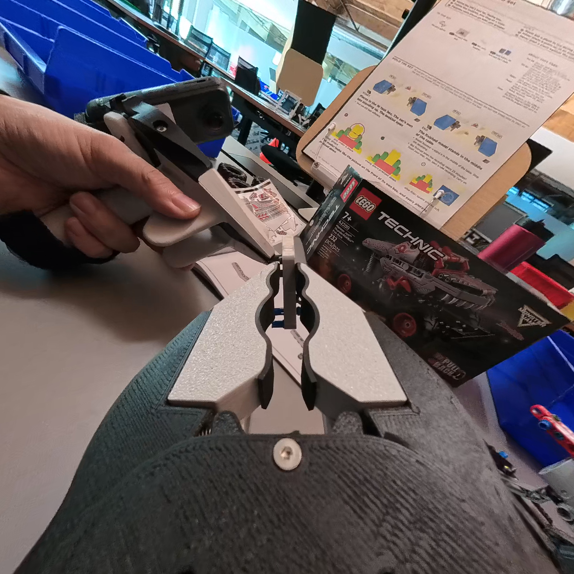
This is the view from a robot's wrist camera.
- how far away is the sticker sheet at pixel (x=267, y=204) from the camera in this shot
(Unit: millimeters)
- 416 millimeters.
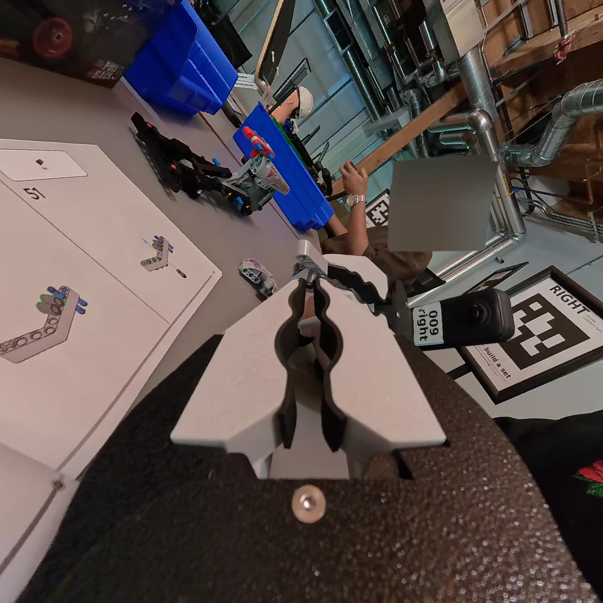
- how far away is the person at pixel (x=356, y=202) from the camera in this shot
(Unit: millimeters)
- 987 millimeters.
